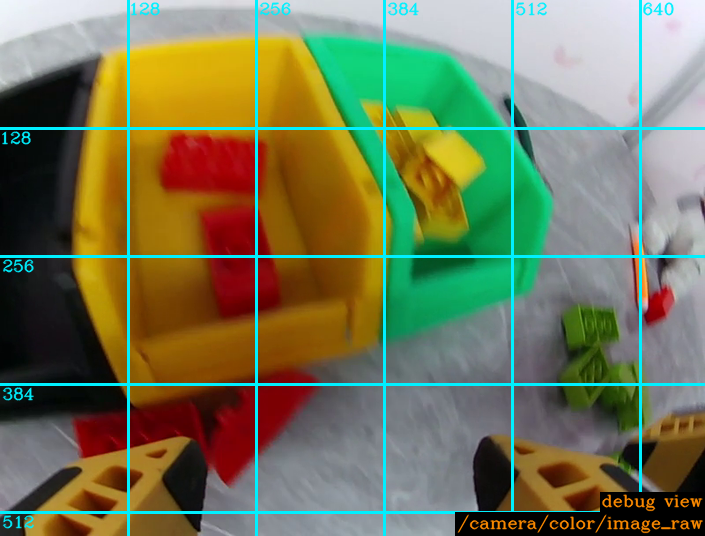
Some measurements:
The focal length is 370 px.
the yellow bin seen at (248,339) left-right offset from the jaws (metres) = left 0.041
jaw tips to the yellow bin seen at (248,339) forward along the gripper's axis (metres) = 0.062
